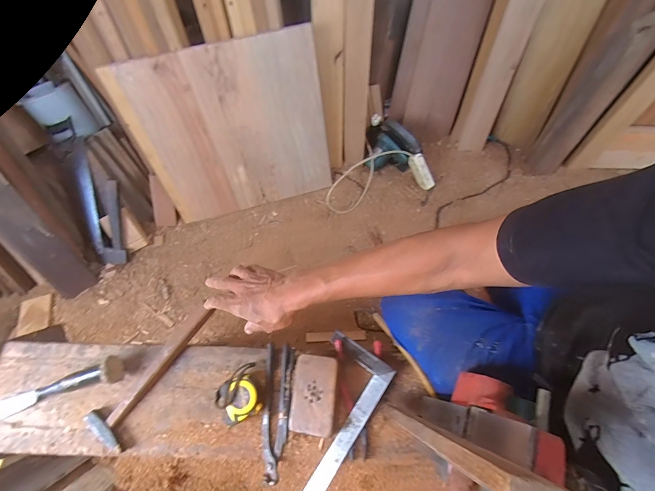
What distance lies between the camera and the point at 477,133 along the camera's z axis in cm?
144.5

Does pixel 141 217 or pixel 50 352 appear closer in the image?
pixel 50 352

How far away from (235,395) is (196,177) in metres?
0.92

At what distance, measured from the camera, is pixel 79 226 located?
49.70 inches

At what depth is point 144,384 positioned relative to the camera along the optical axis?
1.847 feet

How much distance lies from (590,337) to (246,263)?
1129 mm

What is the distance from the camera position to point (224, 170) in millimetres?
1229

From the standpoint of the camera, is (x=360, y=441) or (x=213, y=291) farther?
(x=213, y=291)

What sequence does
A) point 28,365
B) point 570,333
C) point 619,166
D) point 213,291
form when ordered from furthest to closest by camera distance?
point 619,166
point 213,291
point 28,365
point 570,333

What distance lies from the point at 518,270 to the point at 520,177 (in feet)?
4.49

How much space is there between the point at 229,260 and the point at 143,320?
1.259 feet

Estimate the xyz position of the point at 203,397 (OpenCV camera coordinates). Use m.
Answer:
(-0.225, 0.276, 0.576)

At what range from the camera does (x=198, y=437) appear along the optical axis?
55.5 centimetres

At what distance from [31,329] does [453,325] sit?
1378mm

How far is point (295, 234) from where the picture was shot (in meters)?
1.35

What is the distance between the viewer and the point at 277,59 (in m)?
0.97

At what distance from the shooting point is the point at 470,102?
1346 mm

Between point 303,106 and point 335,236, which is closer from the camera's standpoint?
point 303,106

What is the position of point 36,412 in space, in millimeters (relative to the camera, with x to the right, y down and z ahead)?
(-533, 306, 582)

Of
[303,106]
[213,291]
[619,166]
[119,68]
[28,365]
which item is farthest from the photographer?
[619,166]

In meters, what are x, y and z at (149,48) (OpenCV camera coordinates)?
(-0.522, -0.578, 0.932)

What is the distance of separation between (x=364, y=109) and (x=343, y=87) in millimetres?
132

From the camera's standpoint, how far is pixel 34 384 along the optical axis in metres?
0.60
